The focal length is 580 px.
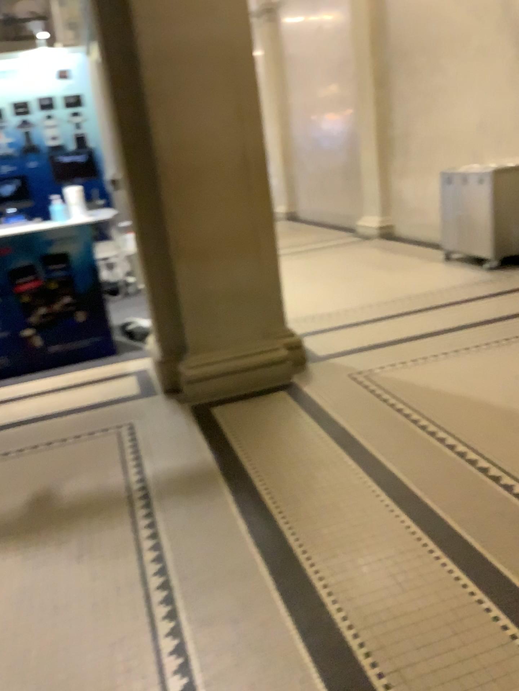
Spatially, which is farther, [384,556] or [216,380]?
[216,380]

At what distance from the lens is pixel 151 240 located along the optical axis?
351 centimetres

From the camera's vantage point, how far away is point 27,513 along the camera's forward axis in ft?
8.89

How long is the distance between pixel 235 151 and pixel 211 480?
78.7 inches

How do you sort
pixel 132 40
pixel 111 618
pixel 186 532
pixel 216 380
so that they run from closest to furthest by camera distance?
pixel 111 618
pixel 186 532
pixel 132 40
pixel 216 380

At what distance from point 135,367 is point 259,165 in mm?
1794

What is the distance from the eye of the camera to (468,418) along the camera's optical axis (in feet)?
10.1

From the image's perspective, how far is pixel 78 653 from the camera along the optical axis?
6.18ft

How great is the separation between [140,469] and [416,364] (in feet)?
6.38

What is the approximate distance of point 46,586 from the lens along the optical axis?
2.21 metres

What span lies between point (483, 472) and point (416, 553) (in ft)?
2.19

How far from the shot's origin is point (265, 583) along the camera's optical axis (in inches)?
81.7

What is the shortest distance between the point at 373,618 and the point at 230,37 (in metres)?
3.07

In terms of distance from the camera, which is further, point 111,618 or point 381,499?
point 381,499

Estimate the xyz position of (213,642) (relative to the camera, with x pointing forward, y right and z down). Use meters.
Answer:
(1.84, -0.14, 0.96)

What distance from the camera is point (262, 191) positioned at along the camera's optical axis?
3.68 meters

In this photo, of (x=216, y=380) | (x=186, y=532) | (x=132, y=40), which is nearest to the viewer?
(x=186, y=532)

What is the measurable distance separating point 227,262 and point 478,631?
8.17 feet

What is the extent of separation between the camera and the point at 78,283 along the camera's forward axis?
4664 mm

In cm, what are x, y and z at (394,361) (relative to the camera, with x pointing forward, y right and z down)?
(396, 92, 16)

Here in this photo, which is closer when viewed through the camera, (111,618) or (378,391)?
(111,618)

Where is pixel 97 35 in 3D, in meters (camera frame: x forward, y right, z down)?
(3.29, -0.90, -1.70)

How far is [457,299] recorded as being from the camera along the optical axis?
4734 millimetres
